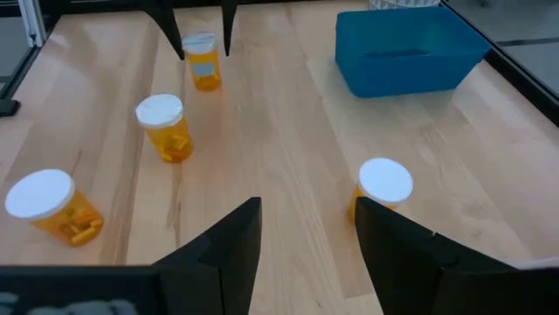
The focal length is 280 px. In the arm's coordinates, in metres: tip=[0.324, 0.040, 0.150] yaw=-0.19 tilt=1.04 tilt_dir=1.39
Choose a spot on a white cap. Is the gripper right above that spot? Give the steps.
White cap: pixel (39, 195)
Where the gripper would land: (294, 303)
Gap right in the image ≈ -0.201 m
Gap up in the image ≈ 0.060 m
Image right, in the arm's axes = (cos(yaw), sin(yaw)) = (cos(-0.19), sin(-0.19)) = (0.982, -0.189)
Image up, in the arm's axes = (-sin(yaw), cos(yaw)) = (0.189, 0.982)
Move = gap right · image right + gap up · image up = -0.201 · (0.982, -0.189) + 0.060 · (0.189, 0.982) = (-0.186, 0.097) m
Target = tip + move = (0.324, 0.040) + (-0.186, 0.097) = (0.138, 0.137) m
Length of the move = √((-0.186)² + 0.097²) = 0.210 m
Lined up (within 0.02 m)? 0.210 ≥ 0.02, so no
